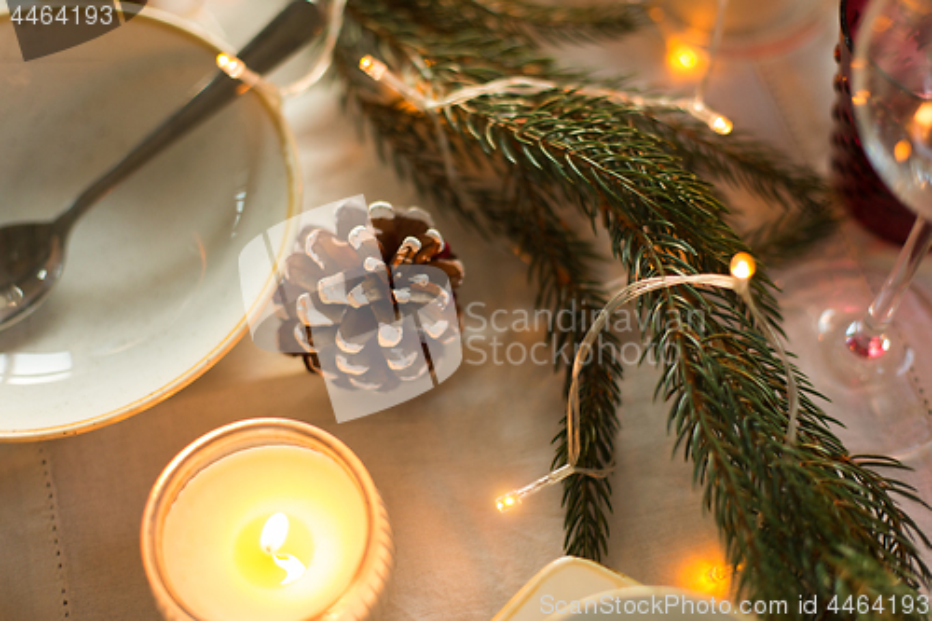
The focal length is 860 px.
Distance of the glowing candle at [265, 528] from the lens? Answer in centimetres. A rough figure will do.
about 27 centimeters
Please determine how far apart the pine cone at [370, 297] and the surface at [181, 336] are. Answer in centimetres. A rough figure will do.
about 6 centimeters
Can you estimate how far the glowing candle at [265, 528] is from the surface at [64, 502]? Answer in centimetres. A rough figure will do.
about 7 centimeters
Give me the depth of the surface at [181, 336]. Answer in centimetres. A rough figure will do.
about 27 centimeters
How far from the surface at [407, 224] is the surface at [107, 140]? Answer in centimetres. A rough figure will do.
about 12 centimeters
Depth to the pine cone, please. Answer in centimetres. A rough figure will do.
about 26 centimeters
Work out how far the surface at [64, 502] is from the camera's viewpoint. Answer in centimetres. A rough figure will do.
about 28 centimeters
